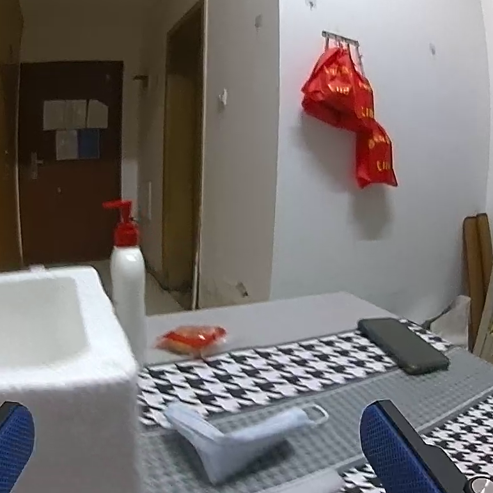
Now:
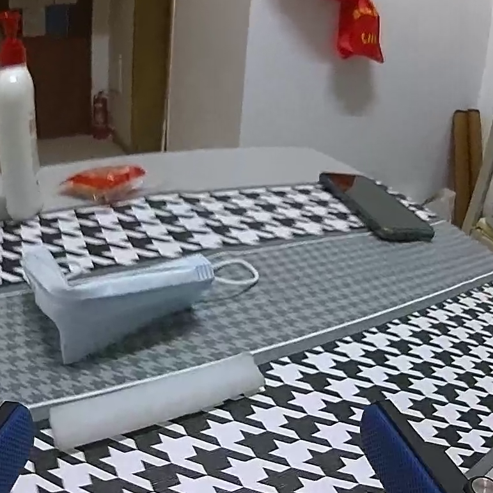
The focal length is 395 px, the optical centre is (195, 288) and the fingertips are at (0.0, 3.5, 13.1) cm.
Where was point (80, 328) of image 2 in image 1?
[227, 461]
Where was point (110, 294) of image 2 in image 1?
[252, 439]
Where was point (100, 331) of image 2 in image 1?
[237, 461]
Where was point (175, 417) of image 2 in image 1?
out of view
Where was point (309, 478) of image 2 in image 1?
out of view
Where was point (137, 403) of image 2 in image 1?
out of view
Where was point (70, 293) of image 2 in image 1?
[226, 440]
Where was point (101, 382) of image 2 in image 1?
out of view
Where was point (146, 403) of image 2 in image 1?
out of view
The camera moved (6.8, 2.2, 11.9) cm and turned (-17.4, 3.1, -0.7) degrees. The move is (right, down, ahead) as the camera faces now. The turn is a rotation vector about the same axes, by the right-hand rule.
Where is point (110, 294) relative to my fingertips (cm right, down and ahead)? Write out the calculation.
In image 1: (252, 439)
Lens distortion: small
Corrected for the turn = (252, 439) rotated by (17.4, -3.1, 0.7) degrees = (226, 312)
Parallax in x = 226 - 110 = 116 px
Pixels from centre = 226 - 195 = 31 px
Depth = (focal length * move right - pixels from centre * move ahead) / parallax = (395 * 6.8 - 31 * 11.9) / 116 = (2686 - 368.9) / 116 = 2317.1 / 116 = 20.0 cm
Right of the camera = (x - centre x) * depth / focal length = (110 - 195) * 20.0 / 395 = -4.3 cm
Down from the camera = (y - centre y) * depth / focal length = (294 - 288) * 20.0 / 395 = 0.3 cm
From the fingertips = (right, down, depth) - fingertips = (-4.3, 0.3, 20.0) - (0.0, 3.5, 13.1) = (-4.3, -3.2, 6.9) cm
Between the fingers? no
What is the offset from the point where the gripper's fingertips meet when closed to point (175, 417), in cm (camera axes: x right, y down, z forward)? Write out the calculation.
In image 1: out of view, so can't triangulate
Depth by eye: about 18.6 cm
Right of the camera: about -1.0 cm
Down from the camera: about 6.3 cm
From the fingertips = (right, down, depth) - fingertips = (-1.0, 6.3, 18.6) - (0.0, 3.5, 13.1) = (-1.0, 2.8, 5.5) cm
Between the fingers? no
